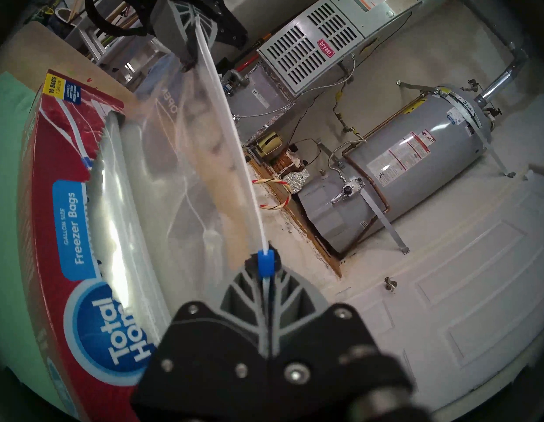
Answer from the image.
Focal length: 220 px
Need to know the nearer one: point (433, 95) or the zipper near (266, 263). The zipper near (266, 263).
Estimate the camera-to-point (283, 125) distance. 5.8 ft.
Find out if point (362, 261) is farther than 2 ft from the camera Yes.
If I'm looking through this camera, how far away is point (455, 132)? 4.0 ft.
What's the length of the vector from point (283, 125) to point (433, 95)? 3.8 ft.
